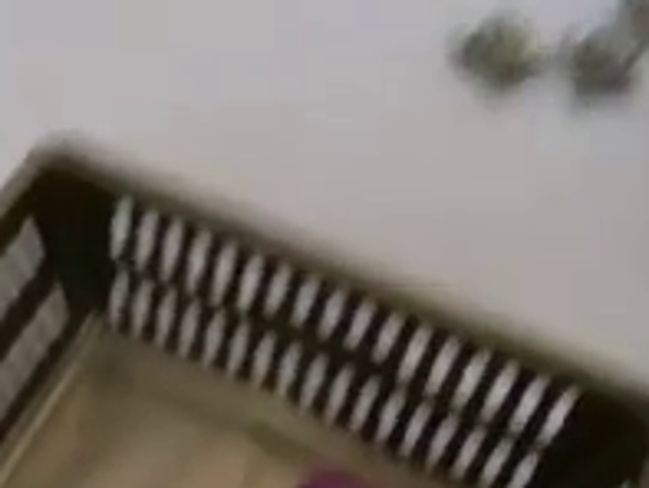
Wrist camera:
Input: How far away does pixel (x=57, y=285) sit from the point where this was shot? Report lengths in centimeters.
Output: I'd estimate 26.3 centimeters.
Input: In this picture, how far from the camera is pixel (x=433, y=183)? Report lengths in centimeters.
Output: Pixel (x=433, y=183) sits about 32.8 centimeters away.
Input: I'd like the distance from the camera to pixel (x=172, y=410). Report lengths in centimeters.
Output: It's 26.9 centimeters away.
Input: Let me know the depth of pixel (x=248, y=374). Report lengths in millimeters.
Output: That's 269 millimeters.
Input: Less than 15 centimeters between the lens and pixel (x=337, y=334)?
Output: No
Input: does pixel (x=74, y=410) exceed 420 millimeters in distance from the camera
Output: No
